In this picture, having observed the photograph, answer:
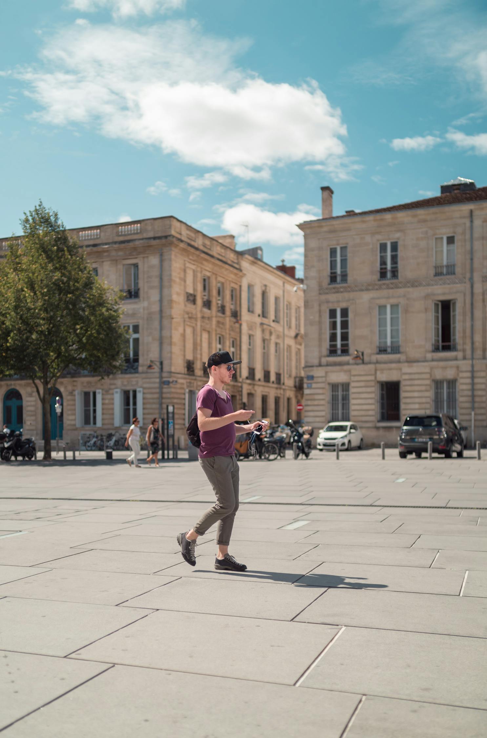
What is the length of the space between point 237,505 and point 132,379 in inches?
1481

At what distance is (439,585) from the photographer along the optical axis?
5.89m

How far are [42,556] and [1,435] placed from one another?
23.4 meters

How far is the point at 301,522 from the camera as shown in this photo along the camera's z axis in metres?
9.84

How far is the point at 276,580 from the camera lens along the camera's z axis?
614 centimetres

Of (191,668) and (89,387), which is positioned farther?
(89,387)

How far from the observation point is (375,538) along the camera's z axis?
8.35 metres

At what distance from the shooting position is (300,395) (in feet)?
210

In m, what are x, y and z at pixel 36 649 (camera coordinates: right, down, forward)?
(-1.17, 1.58, 4.32)

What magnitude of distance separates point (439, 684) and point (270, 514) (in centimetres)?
716

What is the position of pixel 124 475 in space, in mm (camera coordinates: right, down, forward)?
(-3166, 2830, 20344)

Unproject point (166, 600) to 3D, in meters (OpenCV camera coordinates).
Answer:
(-0.55, 1.65, 5.44)

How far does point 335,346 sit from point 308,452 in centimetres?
1340

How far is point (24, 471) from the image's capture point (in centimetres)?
2352

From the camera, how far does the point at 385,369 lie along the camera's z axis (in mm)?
39719

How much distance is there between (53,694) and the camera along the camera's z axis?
361 cm

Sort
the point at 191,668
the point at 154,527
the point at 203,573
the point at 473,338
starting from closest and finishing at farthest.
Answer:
the point at 191,668 → the point at 203,573 → the point at 154,527 → the point at 473,338

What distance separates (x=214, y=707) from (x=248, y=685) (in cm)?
32

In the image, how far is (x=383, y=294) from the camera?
1574 inches

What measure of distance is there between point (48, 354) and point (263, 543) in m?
22.4

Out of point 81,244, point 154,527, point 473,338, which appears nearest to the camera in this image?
point 154,527

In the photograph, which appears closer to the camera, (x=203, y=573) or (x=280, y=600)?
(x=280, y=600)

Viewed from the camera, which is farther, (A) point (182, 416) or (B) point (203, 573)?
(A) point (182, 416)
